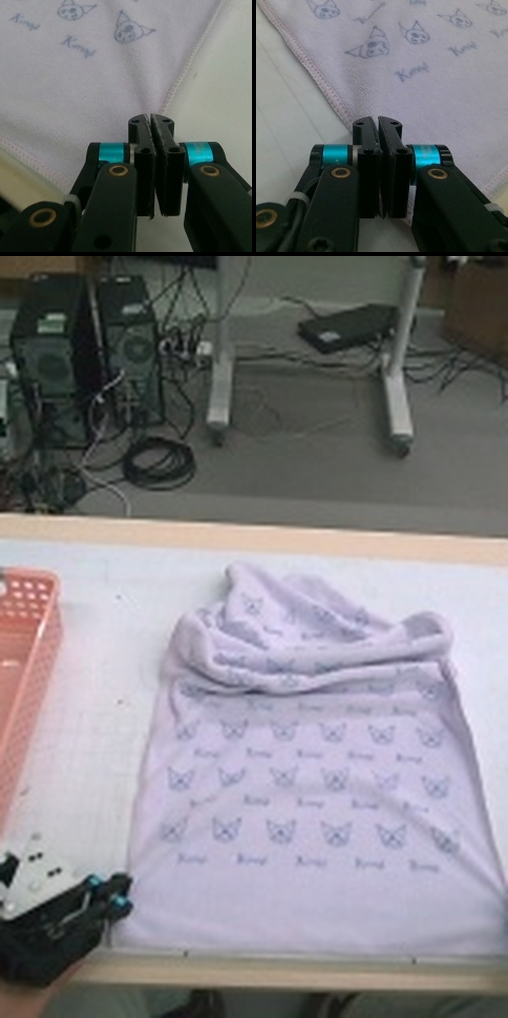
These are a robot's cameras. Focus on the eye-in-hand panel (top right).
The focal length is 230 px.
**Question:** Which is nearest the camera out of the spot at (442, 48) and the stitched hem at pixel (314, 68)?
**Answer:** stitched hem at pixel (314, 68)

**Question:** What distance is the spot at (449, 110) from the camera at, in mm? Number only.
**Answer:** 149

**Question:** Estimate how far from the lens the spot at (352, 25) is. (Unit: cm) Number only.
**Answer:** 17.3

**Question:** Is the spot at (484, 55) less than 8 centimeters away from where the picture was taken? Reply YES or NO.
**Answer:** NO

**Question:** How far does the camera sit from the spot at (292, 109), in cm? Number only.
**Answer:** 11.7

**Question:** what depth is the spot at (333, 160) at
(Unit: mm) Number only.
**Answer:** 79

